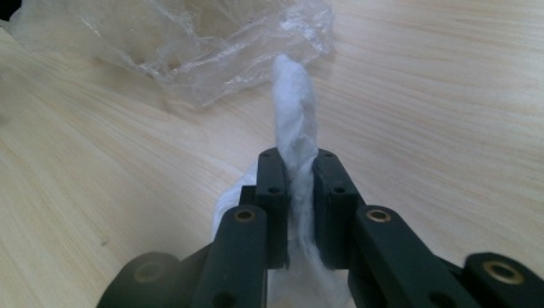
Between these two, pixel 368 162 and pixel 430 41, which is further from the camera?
pixel 430 41

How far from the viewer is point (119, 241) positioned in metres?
0.166

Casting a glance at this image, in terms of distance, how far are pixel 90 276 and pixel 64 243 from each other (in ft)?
0.110

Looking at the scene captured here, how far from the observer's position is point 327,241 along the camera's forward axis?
0.253 ft

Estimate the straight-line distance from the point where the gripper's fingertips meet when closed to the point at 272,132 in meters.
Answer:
0.080

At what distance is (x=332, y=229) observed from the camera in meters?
0.076

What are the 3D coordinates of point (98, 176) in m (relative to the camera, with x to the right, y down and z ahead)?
(-0.124, 0.016, 0.198)

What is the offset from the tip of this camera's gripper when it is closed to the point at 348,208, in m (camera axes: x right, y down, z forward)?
(0.012, 0.008, -0.037)

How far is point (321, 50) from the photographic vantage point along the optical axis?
20.2cm

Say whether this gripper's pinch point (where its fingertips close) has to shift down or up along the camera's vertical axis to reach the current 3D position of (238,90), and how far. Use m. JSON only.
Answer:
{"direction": "up", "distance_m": 0.055}

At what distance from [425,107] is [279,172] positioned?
13.5cm

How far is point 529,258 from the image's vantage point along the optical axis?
0.405 ft

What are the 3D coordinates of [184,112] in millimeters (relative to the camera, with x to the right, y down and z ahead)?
(-68, -32, 217)

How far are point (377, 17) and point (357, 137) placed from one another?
12.8 cm

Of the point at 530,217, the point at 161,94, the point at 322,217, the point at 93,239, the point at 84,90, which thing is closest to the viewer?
the point at 322,217

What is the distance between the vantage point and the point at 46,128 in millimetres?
241

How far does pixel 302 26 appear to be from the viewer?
0.671ft

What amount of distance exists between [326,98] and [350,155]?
0.050 m

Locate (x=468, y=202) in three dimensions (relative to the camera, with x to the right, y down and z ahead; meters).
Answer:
(0.101, 0.025, 0.141)

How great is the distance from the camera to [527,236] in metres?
0.128

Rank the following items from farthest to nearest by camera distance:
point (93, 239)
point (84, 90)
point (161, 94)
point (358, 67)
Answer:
point (84, 90)
point (161, 94)
point (358, 67)
point (93, 239)

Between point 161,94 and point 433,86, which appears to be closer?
point 433,86

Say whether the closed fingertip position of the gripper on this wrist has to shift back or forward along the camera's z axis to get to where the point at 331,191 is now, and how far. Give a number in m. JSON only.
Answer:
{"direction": "back", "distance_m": 0.037}

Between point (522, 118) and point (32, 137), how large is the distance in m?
0.360

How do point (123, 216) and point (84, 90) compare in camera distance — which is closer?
point (123, 216)

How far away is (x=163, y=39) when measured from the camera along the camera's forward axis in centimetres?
20.2

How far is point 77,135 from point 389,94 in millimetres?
244
